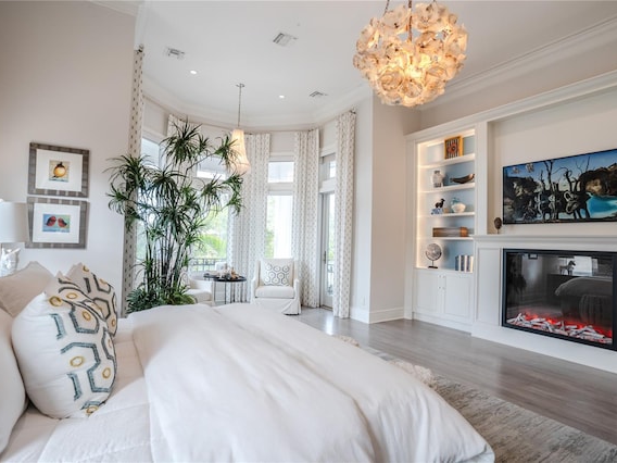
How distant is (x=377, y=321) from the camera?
5.06m

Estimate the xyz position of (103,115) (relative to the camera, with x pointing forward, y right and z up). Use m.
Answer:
(3.43, -2.04, 1.15)

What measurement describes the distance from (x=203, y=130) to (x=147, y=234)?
10.1 feet

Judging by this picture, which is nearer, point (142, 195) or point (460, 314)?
point (142, 195)

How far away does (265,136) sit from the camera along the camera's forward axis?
21.1ft

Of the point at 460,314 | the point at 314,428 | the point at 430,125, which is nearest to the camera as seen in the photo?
the point at 314,428

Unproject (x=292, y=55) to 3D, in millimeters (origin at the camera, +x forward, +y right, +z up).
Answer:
(4365, -199, 2257)

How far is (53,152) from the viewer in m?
3.20

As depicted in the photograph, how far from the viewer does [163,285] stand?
388cm

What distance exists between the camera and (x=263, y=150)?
21.1ft

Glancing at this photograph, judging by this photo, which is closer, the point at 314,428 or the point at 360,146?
the point at 314,428

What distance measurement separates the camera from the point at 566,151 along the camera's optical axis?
3828mm

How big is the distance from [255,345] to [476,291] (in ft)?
12.4

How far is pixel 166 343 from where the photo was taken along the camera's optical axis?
147 cm

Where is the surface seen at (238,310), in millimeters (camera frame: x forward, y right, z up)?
(2261, -463, -523)

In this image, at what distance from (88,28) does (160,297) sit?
9.12 ft

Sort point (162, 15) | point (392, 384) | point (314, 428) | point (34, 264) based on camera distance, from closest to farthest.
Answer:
point (314, 428) → point (392, 384) → point (34, 264) → point (162, 15)

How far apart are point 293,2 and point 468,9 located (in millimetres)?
1772

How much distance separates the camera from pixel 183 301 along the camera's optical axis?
12.4ft

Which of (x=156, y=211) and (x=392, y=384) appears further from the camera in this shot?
(x=156, y=211)

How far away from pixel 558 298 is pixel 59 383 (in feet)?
14.4

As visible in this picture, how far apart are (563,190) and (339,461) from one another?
4146 millimetres

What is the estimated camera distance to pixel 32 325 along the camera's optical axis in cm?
114
